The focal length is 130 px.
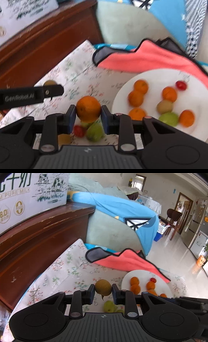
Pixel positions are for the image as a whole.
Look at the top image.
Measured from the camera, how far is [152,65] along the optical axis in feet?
1.045

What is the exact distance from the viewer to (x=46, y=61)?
1.226 ft

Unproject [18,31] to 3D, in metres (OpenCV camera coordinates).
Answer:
(-0.239, -0.148, 0.307)

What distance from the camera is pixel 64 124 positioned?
90 millimetres

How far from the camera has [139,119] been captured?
217 mm

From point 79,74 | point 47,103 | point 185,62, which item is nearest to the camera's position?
point 185,62

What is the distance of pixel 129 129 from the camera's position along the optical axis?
7.8 centimetres

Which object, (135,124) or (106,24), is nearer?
(135,124)

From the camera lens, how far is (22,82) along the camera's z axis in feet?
1.106

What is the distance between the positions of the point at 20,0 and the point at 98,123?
0.391 m

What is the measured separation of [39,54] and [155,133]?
370mm

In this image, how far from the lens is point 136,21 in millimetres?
379

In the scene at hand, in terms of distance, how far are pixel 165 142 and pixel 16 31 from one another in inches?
16.02

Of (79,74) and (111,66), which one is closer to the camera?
(111,66)

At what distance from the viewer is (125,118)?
0.093 meters

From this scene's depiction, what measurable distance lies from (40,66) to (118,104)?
252 mm

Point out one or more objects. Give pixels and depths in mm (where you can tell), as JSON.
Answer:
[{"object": "coral-pink towel", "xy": [149, 59], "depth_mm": 321}, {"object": "kiwi", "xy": [50, 82]}, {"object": "red tomato", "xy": [79, 131], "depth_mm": 240}, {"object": "green fruit", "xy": [94, 133], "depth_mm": 225}, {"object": "white plate", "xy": [202, 99], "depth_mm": 217}, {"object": "cherry tomato", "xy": [181, 85], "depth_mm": 249}]

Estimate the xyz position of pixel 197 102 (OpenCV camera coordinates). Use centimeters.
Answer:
(18.6, 3.8, 22.2)
